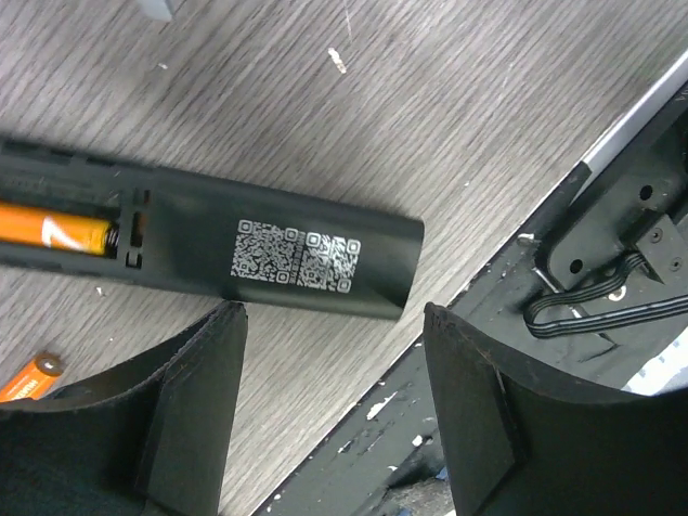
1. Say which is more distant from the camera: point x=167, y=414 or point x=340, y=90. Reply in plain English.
Point x=340, y=90, I'd say.
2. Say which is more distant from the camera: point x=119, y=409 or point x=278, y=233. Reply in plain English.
Point x=278, y=233, I'd say.
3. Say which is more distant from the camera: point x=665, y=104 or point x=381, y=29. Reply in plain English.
Point x=665, y=104, I'd say.
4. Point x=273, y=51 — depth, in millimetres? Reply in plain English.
135 millimeters from the camera.
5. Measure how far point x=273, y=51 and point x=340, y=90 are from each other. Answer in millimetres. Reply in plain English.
~25 millimeters
